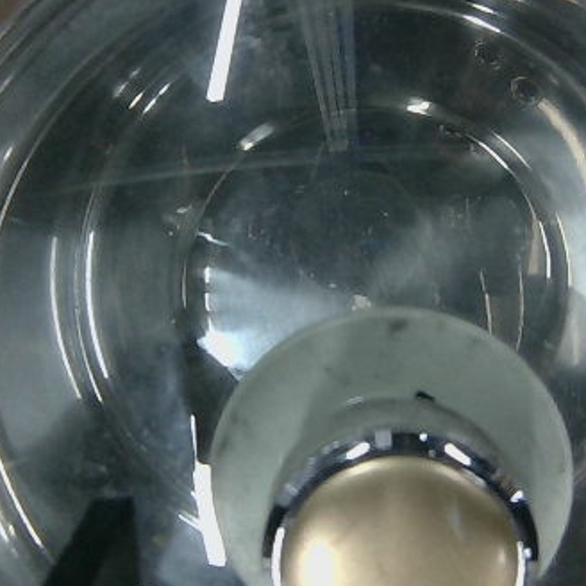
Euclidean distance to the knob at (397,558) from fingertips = 2.8 centimeters.
